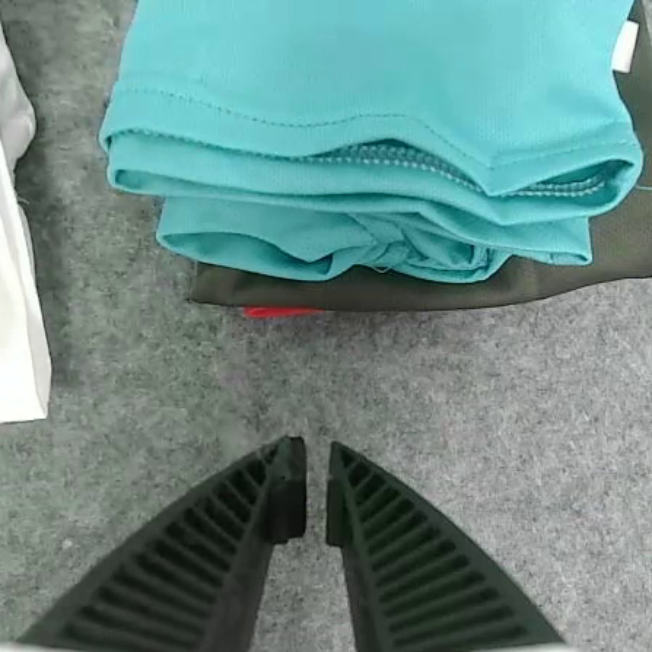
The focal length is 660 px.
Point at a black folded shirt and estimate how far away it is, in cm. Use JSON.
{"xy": [635, 242], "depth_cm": 20.7}
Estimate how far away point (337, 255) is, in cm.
19.4
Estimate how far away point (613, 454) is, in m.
0.25
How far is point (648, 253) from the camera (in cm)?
21.1
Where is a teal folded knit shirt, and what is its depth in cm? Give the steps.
Pixel: (382, 86)
Opposite edges: (99, 141), (638, 141)
Size in pixels = 638 - 99 = 539 px
Actual size ≈ 14.4 cm
Distance = focal length · actual size / size in pixels = 660 · 14.4 / 539 = 17.6 cm
